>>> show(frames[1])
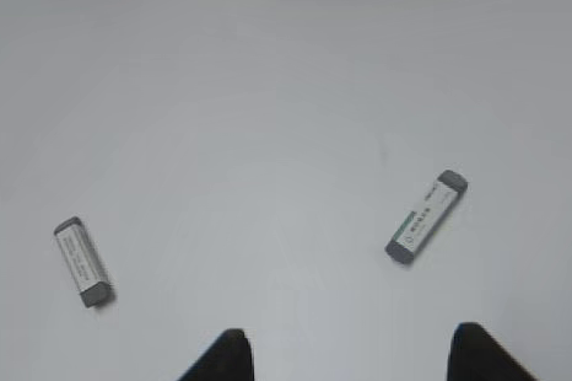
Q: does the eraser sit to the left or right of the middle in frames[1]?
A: right
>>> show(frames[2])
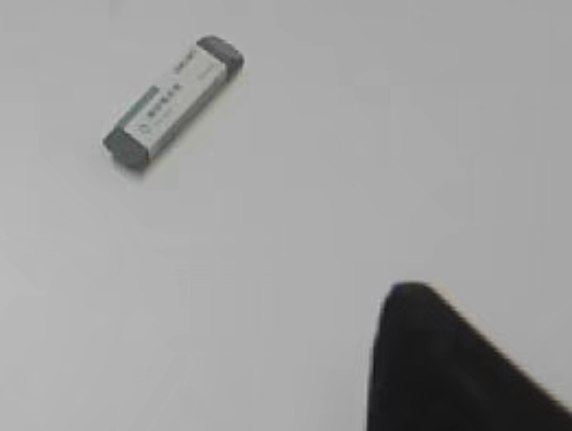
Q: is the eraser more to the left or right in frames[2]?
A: left
